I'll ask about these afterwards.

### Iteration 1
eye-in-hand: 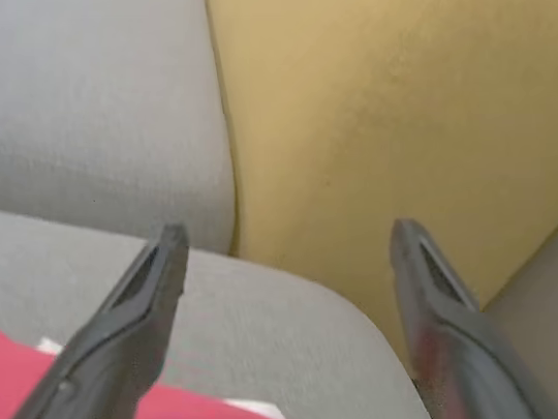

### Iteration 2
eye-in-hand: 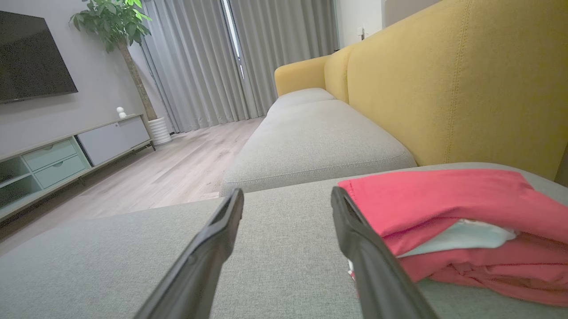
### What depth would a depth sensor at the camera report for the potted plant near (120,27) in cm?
251.2 cm.

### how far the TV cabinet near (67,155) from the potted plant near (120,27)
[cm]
177.0 cm.

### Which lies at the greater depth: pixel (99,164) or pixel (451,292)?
Pixel (99,164).

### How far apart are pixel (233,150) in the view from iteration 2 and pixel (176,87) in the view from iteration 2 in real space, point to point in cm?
225.5 cm.

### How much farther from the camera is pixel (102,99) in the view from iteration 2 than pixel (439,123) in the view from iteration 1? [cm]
212.4 cm.

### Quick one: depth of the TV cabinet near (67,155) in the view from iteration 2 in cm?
178.0 cm.

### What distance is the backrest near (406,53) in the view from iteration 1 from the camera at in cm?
40.7 cm.

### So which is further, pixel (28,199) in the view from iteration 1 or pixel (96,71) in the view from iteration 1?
Pixel (96,71) in the view from iteration 1.

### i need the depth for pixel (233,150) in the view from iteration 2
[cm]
211.8 cm.

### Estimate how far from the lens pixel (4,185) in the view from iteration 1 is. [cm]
43.4 cm.

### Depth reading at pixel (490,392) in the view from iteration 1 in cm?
6.9 cm.

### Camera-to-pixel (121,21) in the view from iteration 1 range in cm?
69.1 cm.

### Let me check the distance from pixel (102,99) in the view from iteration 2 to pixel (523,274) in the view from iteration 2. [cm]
350.4 cm.

